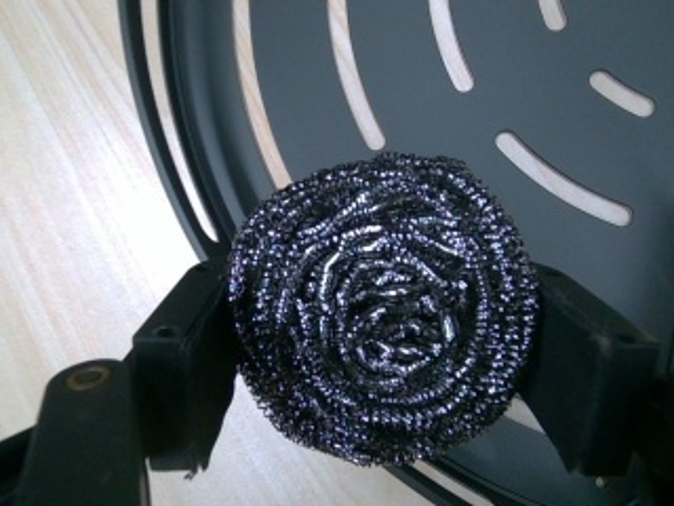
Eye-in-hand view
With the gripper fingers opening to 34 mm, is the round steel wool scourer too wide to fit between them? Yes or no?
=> yes
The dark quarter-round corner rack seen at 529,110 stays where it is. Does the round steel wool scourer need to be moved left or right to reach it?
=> right
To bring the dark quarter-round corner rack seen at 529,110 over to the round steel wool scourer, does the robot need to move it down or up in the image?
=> down
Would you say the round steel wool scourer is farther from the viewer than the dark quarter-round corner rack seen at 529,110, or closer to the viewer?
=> closer
